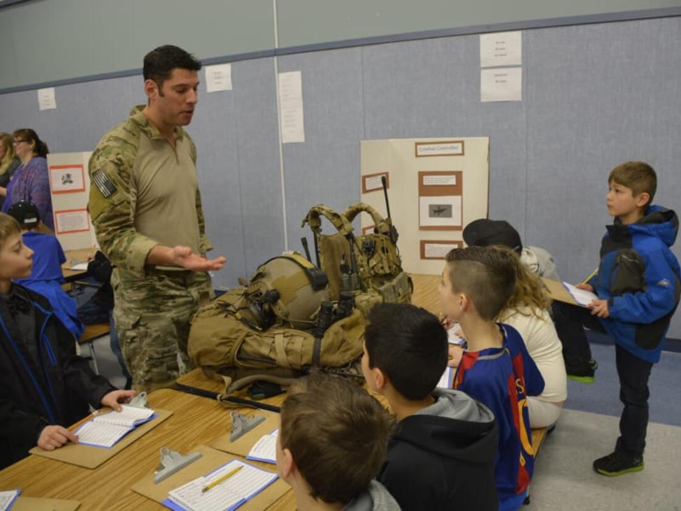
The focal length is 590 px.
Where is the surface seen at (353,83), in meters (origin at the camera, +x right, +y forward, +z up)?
(0.10, 4.56, 1.32)

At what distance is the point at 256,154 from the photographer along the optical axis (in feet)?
16.9

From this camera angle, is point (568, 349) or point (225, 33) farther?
point (225, 33)

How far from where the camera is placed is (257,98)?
5.02 meters

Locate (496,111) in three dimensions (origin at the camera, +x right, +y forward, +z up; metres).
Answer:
(1.06, 4.02, 0.98)

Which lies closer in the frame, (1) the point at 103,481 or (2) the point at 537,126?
(1) the point at 103,481

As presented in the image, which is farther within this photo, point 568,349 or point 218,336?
point 568,349

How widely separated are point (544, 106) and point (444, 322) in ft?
7.14

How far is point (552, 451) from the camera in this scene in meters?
2.71

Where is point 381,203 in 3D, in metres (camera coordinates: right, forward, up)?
(0.23, 3.26, 0.29)

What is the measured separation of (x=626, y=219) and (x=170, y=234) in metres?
1.93

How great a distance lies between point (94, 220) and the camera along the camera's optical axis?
7.55ft

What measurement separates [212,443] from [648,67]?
11.1 ft

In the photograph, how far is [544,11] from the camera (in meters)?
3.79

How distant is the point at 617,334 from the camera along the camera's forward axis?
237cm

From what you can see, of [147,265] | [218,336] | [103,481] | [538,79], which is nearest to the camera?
[103,481]

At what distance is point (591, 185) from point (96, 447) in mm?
3329

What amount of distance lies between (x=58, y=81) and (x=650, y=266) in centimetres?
592

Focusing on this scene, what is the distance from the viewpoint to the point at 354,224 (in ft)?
15.7

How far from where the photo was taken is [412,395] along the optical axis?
4.55 ft

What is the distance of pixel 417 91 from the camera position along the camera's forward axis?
169 inches

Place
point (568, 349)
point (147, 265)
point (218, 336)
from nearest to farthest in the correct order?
point (218, 336) → point (147, 265) → point (568, 349)

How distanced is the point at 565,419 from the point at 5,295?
2.55 metres
